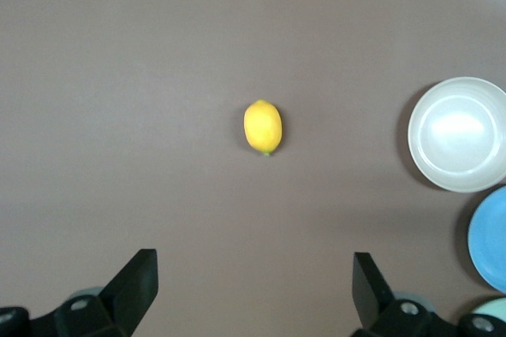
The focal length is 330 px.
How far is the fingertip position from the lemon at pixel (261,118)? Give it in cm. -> 37.8 cm.
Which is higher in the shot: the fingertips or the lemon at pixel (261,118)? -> The lemon at pixel (261,118).
